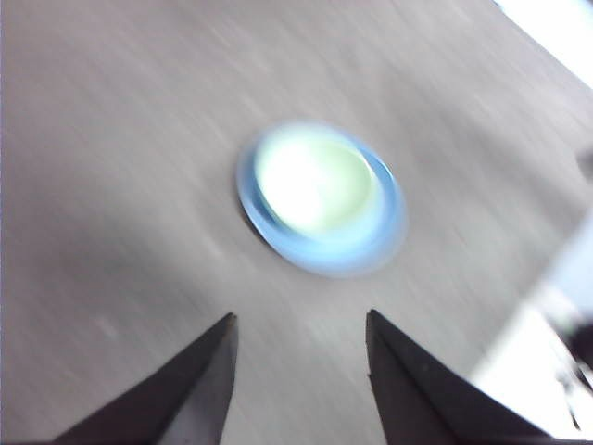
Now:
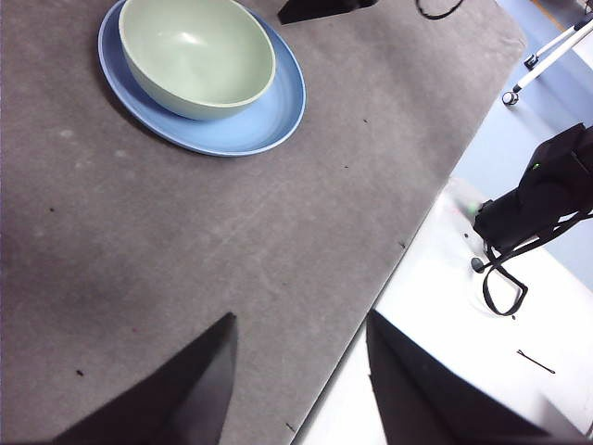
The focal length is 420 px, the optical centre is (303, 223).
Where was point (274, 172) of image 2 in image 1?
[370, 283]
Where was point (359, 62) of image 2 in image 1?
[457, 177]
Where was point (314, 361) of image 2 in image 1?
out of view
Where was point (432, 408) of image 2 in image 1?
on the gripper
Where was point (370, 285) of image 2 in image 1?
hidden
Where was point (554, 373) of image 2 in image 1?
out of view
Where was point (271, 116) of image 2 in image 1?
[370, 232]
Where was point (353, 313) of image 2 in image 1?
hidden
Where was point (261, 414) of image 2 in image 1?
out of view
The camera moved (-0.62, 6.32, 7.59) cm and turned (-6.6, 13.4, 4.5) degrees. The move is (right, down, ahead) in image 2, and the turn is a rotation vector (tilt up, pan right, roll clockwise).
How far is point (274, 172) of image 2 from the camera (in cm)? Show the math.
Match in image 1: (370, 283)
Lens distortion: small
Corrected for the turn = (370, 283) rotated by (6.6, -13.4, -4.5) degrees = (274, 232)
Parallax in y = 232 − 172 = 60 px
Pixels from centre = 232 − 223 = 9 px
Depth = (focal length × move down − pixels from centre × move ahead) / parallax = (420 × 6.32 − 9 × 7.59) / 60 = (2654.4 − 68.31) / 60 = 2586.09 / 60 = 43.1 cm
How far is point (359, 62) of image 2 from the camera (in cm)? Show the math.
Match in image 1: (457, 177)
Lens distortion: small
Corrected for the turn = (457, 177) rotated by (6.6, -13.4, -4.5) degrees = (349, 123)
Parallax in y = 123 − 62 = 61 px
Pixels from centre = 123 − 223 = -100 px
Depth = (focal length × move down − pixels from centre × move ahead) / parallax = (420 × 6.32 − (-100) × 7.59) / 61 = (2654.4 − (-759)) / 61 = 3413.4 / 61 = 56.0 cm
